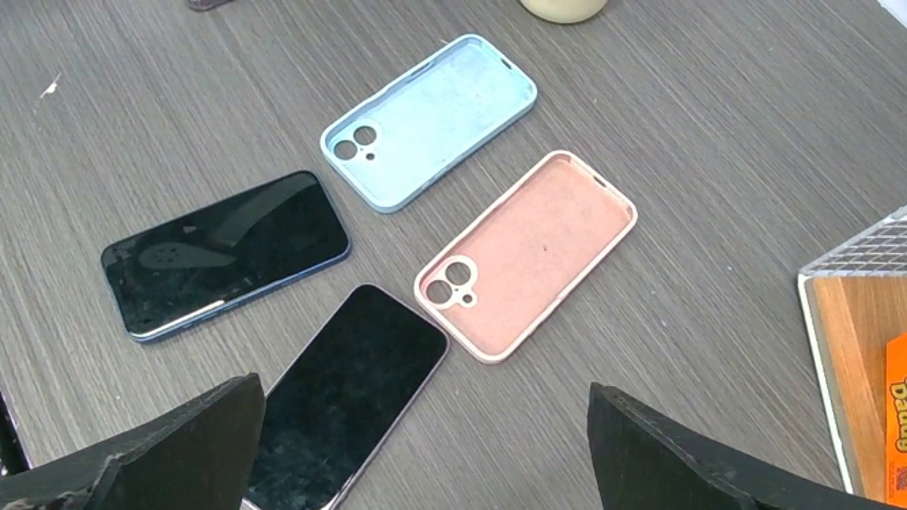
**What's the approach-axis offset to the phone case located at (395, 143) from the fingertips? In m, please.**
0.276

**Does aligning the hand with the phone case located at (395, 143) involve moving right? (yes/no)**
No.

